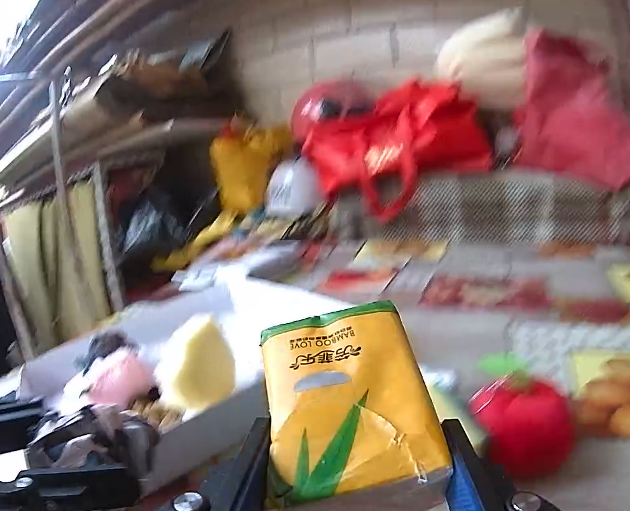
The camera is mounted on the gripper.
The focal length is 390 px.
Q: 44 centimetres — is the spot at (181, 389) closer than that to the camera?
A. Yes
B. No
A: A. Yes
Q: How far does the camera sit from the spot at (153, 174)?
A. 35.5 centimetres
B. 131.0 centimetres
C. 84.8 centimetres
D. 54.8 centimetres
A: B. 131.0 centimetres
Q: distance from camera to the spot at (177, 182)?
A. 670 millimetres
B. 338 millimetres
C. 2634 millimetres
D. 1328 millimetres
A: D. 1328 millimetres
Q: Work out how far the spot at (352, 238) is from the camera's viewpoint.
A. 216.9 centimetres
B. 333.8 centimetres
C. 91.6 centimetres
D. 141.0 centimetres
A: C. 91.6 centimetres
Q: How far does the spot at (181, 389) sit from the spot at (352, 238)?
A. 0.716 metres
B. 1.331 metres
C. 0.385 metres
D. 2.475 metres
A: A. 0.716 metres
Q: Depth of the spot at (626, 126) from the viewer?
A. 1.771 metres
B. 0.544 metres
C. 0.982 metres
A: B. 0.544 metres
